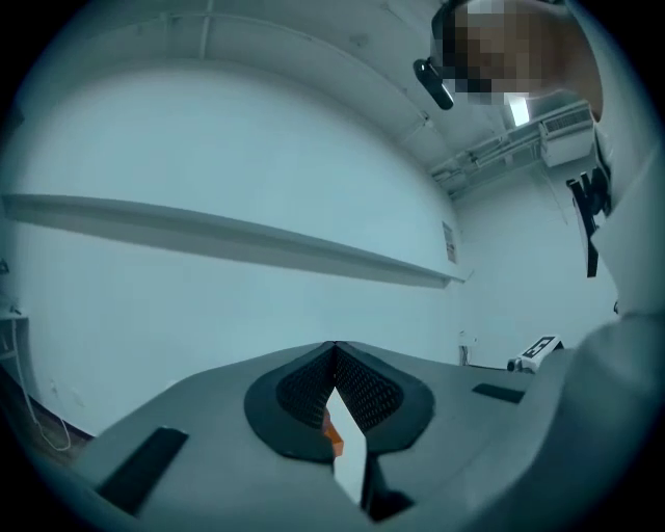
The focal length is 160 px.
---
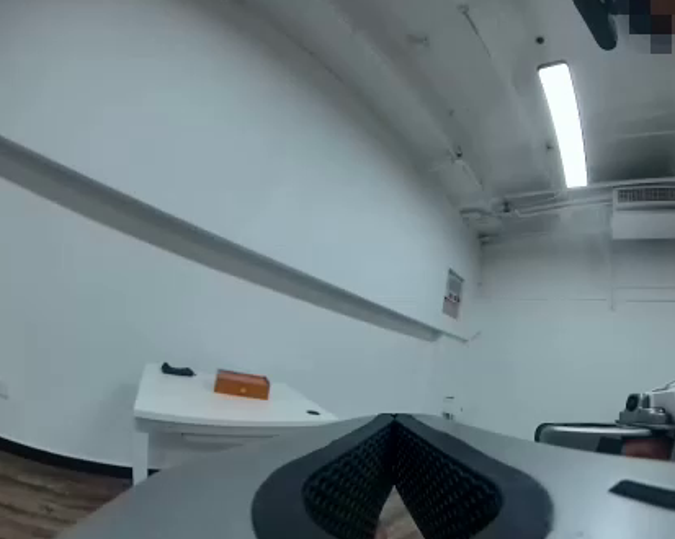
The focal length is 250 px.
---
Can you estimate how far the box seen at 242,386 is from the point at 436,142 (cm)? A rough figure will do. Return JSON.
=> {"estimate_cm": 249}
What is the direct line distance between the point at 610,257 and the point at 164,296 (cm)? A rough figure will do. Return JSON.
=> {"estimate_cm": 418}
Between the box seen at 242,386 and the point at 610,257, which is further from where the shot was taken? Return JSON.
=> {"estimate": "point at 610,257"}
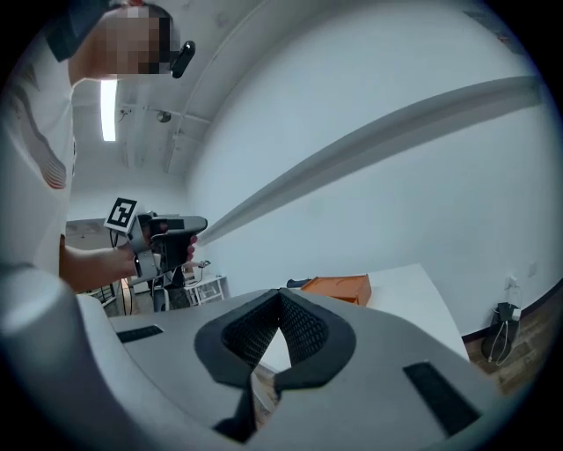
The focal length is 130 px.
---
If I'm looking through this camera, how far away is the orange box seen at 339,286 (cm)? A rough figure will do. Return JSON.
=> {"estimate_cm": 44}
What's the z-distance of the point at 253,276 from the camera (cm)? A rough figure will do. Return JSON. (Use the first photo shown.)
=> {"estimate_cm": 76}
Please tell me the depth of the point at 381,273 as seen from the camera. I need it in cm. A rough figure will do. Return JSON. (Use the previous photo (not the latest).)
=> {"estimate_cm": 203}
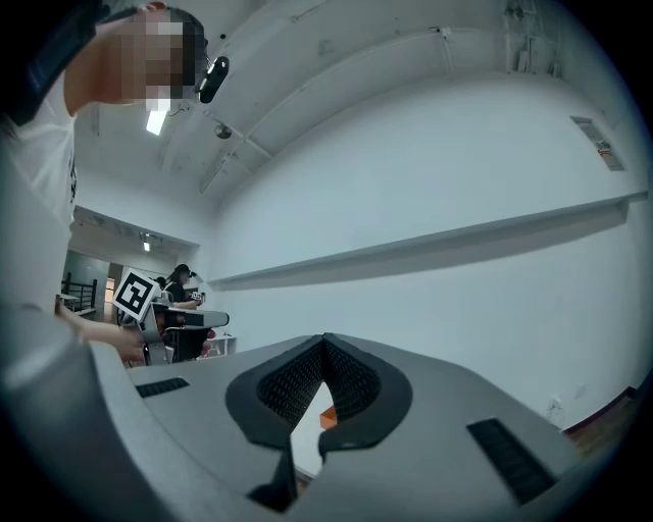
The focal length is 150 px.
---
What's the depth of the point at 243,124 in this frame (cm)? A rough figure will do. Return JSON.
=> {"estimate_cm": 139}
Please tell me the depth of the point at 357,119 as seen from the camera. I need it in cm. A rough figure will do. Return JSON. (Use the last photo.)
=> {"estimate_cm": 114}
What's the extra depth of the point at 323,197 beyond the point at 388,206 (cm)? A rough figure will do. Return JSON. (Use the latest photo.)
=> {"estimate_cm": 29}
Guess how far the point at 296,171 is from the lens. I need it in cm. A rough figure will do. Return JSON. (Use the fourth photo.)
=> {"estimate_cm": 143}
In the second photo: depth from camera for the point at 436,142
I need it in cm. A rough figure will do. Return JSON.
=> {"estimate_cm": 214}
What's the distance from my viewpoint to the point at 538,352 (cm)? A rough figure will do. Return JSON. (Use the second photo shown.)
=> {"estimate_cm": 216}
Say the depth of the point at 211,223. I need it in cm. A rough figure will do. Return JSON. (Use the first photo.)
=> {"estimate_cm": 64}
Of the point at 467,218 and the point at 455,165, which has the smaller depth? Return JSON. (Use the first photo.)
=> {"estimate": "point at 455,165"}
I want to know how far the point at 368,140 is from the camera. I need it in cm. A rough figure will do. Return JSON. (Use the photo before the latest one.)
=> {"estimate_cm": 64}
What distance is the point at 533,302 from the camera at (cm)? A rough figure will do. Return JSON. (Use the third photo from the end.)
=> {"estimate_cm": 244}
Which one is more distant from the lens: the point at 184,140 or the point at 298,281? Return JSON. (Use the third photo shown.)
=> {"estimate": "point at 184,140"}
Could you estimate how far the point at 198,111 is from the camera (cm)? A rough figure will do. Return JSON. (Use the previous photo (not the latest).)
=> {"estimate_cm": 141}
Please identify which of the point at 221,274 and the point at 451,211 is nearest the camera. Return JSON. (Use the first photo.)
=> {"estimate": "point at 221,274"}
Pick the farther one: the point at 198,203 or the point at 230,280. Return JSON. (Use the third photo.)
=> {"estimate": "point at 198,203"}
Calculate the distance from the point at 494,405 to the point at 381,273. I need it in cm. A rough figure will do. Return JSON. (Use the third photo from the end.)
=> {"estimate_cm": 219}
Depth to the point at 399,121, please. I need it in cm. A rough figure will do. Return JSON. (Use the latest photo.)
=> {"estimate_cm": 90}
